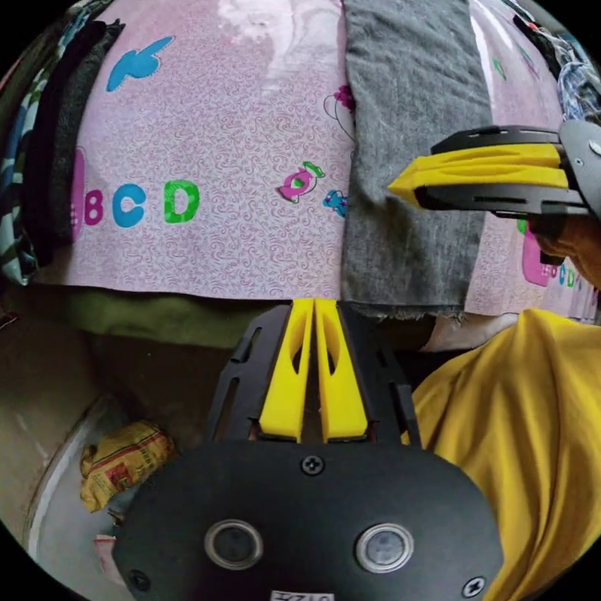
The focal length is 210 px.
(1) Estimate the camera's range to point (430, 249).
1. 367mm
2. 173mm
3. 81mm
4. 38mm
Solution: 2.
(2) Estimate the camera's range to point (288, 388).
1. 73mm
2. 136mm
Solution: 1.
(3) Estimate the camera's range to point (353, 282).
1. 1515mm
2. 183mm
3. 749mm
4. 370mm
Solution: 2.
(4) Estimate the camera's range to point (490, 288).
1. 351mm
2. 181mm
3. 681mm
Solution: 2.
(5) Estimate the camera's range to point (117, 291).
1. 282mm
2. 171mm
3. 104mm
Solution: 2.
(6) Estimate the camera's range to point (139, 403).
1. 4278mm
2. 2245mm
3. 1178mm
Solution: 3.
